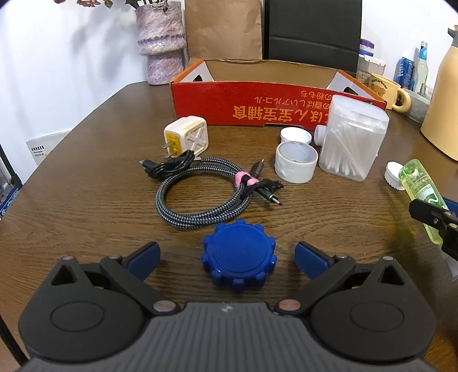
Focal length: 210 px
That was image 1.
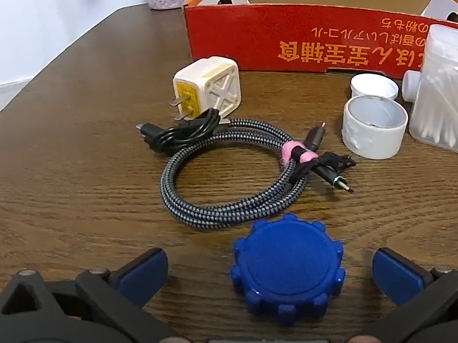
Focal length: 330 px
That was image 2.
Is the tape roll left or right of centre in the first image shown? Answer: right
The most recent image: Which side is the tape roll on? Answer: right
